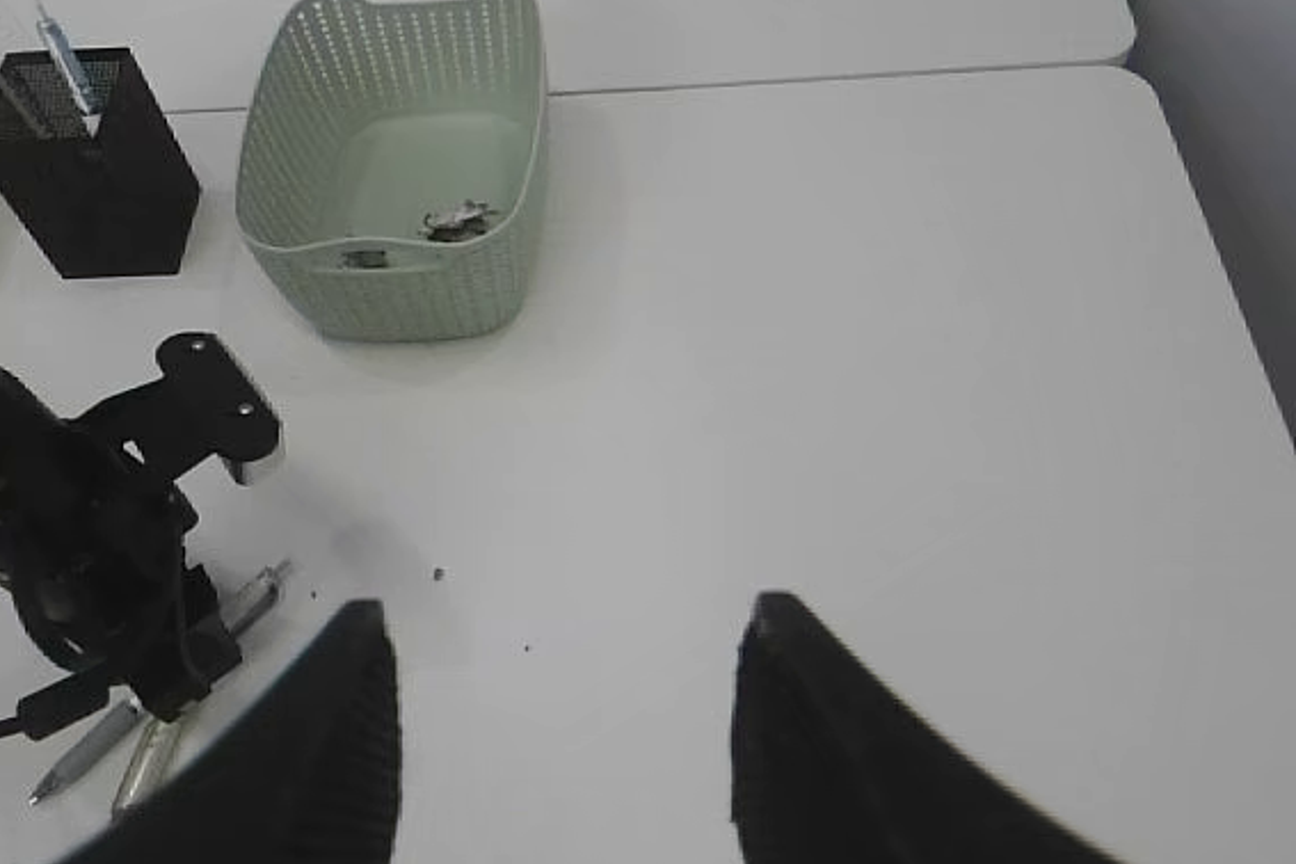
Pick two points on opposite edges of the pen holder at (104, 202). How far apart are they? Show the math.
Real size ~ 9.5 cm
Opposite edges: (11, 206), (167, 124)
Size in pixels = sqrt((167 - 11)**2 + (206 - 124)**2) = 176 px
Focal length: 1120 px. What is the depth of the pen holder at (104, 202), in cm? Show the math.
Distance = focal length * real size / size in pixels = 1120 * 9.5 / 176 = 60.5 cm
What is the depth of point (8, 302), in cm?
66.7
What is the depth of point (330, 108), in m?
0.684
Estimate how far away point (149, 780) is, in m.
0.497
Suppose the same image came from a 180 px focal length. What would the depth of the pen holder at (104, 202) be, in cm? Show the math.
Distance = focal length * real size / size in pixels = 180 * 9.5 / 176 = 9.7 cm
